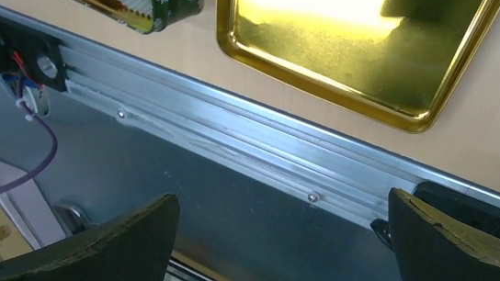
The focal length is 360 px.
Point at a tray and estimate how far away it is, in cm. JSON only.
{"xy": [369, 18], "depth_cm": 23.7}
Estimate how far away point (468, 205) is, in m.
0.286
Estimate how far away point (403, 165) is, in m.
0.290
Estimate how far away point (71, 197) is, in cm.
61.6
